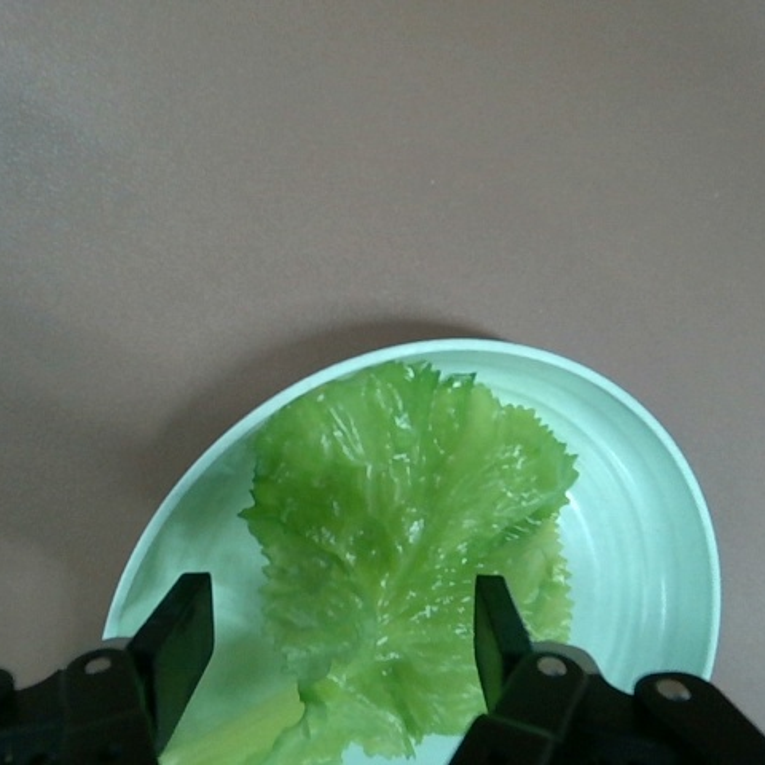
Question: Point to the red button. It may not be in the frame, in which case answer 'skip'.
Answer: skip

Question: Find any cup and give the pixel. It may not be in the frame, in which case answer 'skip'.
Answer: skip

Question: Do you see a mint plate anywhere? Answer yes or no.
Answer: yes

Question: Say whether the arm needs to shift left or right to align with the lettuce at (408,526). It may not be in the frame, in which case answer 'skip'.
Answer: I'm going with right.

